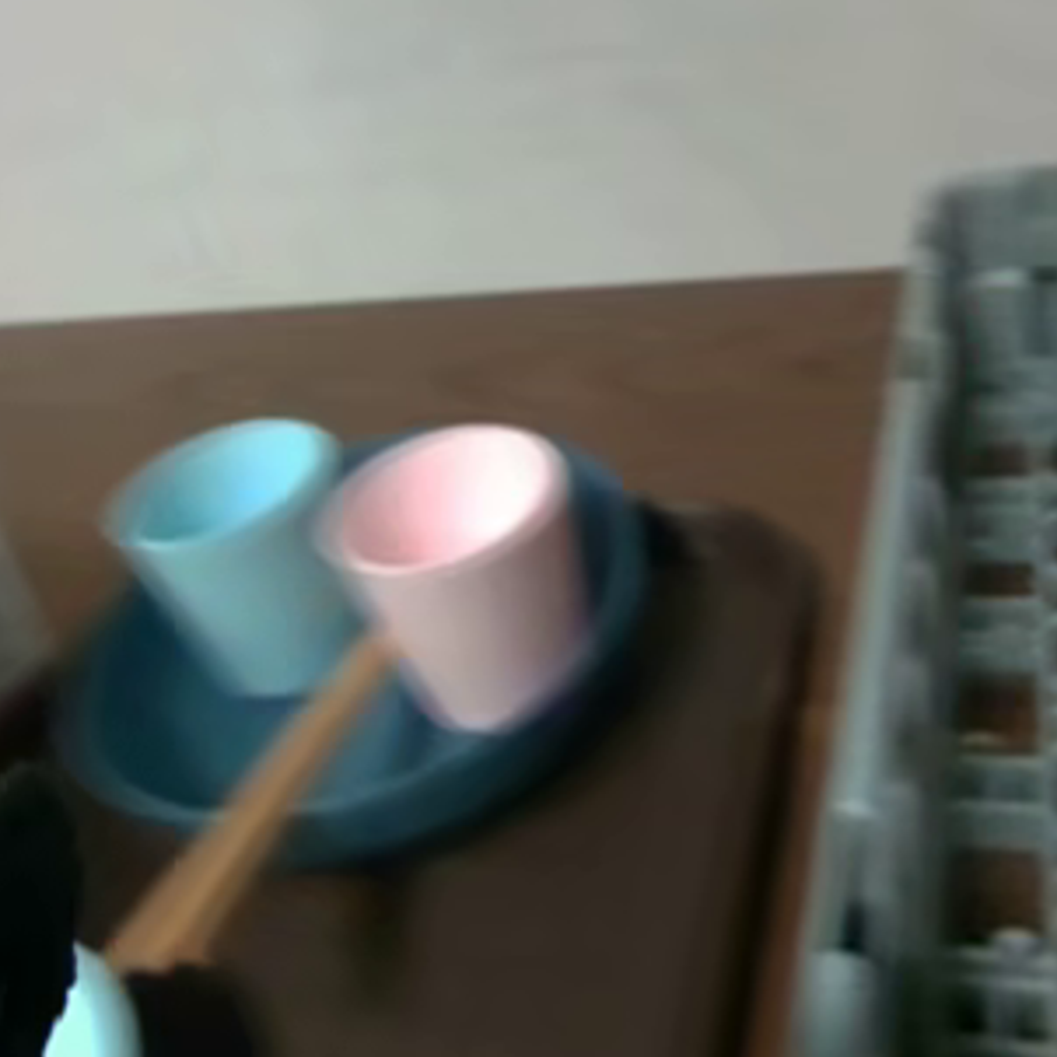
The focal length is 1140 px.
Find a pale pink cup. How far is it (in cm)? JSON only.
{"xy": [439, 568], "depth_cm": 33.0}
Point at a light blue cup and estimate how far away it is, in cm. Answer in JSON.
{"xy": [239, 537], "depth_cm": 37.1}
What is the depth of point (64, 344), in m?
0.812
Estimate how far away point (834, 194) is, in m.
0.616
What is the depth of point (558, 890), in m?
0.333
